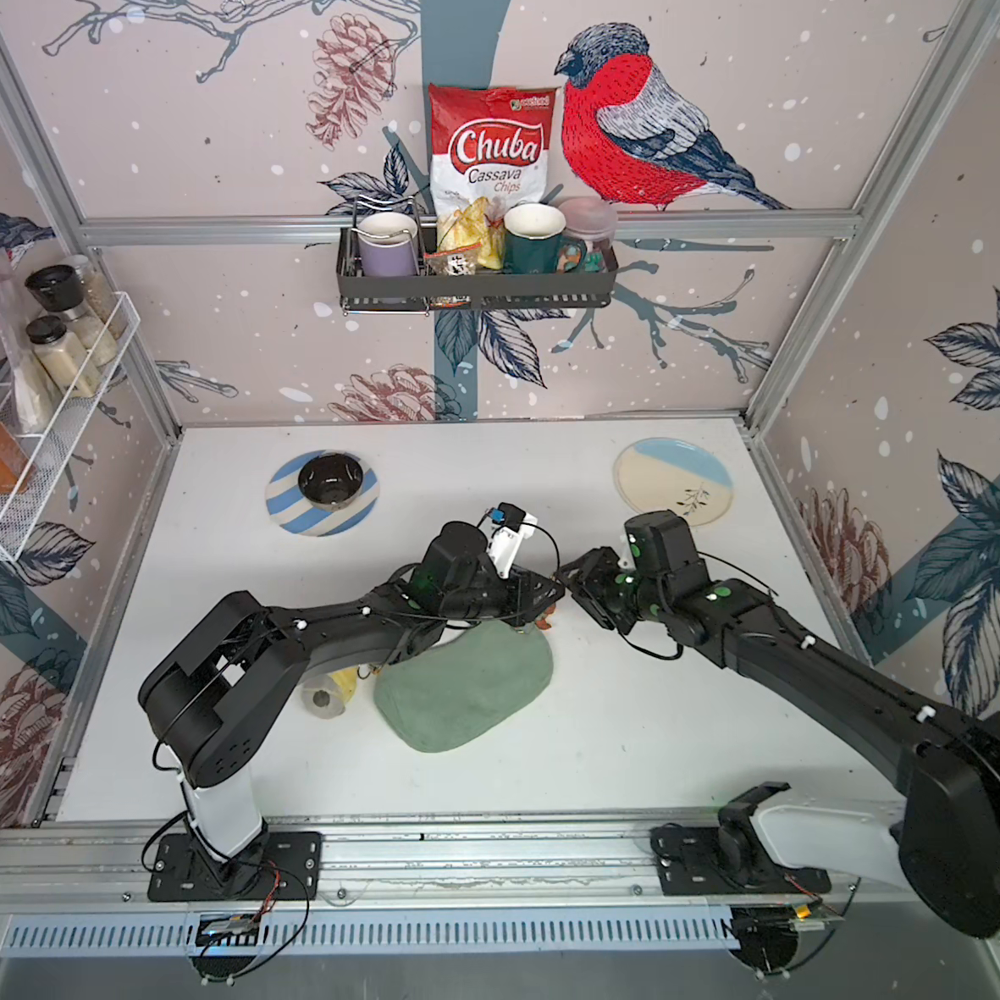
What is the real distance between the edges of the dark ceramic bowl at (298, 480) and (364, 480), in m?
0.116
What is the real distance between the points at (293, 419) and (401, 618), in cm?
71.4
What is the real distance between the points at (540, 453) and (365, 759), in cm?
63.5
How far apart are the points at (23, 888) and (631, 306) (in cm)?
123.5
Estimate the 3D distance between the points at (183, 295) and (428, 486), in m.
0.543
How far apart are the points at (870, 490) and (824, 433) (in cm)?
14.4
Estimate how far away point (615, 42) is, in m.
0.800
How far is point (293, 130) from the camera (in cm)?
87.3
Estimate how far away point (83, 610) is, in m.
0.994
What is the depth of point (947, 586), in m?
0.822
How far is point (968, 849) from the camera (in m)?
0.403
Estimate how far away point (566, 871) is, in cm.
74.7
